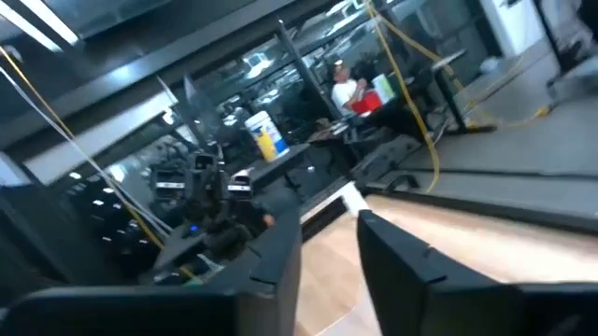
Prompt: Now determine: the surface at x=82, y=152 or the surface at x=191, y=232, which is farther from the camera?
Response: The surface at x=82, y=152

Prompt: depth of the surface at x=143, y=163
Response: 3.20 m

Prompt: how far the surface at x=143, y=163 from the surface at x=310, y=283
Response: 3.14 m

Prompt: The surface at x=310, y=283 or the surface at x=32, y=306, farther from camera?
Response: The surface at x=310, y=283

Prompt: Give an estimate of the distance between the surface at x=82, y=152 and the surface at x=103, y=163.
Response: 0.20 m

Prompt: Would you say the surface at x=183, y=105 lies more than 8 m from where the camera is?
Response: No

